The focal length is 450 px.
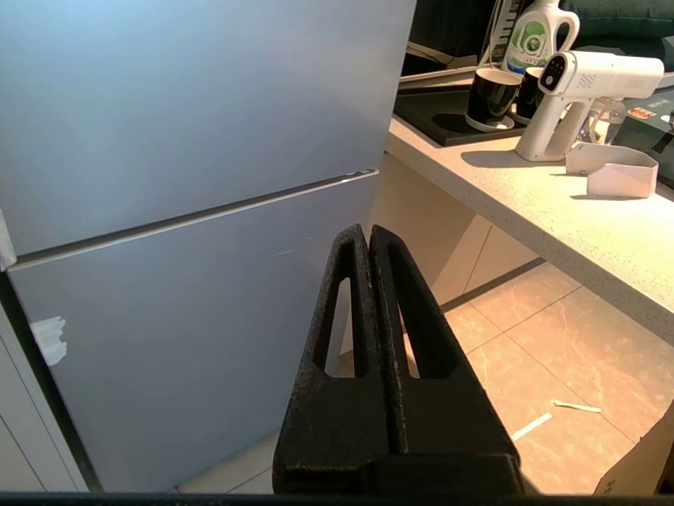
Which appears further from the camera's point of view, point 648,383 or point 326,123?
point 648,383

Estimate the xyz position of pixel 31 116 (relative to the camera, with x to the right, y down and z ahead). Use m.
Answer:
(-0.317, -0.142, 0.460)

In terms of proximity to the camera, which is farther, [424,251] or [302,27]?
[424,251]

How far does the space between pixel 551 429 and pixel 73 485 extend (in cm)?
128.2

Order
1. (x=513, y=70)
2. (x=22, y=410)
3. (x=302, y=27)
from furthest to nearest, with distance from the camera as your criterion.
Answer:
(x=513, y=70) > (x=22, y=410) > (x=302, y=27)

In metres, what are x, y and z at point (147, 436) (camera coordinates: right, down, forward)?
(-0.379, 0.366, 0.896)

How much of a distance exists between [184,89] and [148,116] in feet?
0.176

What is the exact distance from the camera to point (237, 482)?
1.127 metres

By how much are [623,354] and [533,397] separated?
17.89 inches

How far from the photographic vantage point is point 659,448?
0.962m

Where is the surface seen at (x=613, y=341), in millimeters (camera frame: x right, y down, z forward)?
(1022, 328, 1679)

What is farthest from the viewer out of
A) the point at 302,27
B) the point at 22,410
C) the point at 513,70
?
the point at 513,70

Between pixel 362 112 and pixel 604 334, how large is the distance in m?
1.468

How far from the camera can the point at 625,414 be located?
1.452 meters

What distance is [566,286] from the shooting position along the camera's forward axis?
1.869 meters

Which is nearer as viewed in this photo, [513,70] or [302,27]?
[302,27]

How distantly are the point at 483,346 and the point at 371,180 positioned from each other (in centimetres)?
98.4

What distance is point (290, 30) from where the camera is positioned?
1.865 ft

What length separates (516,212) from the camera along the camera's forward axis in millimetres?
677

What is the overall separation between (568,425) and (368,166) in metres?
1.111

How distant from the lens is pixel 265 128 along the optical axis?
63.5 cm

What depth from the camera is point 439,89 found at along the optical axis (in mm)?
1042

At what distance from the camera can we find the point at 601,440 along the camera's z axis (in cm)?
137.1
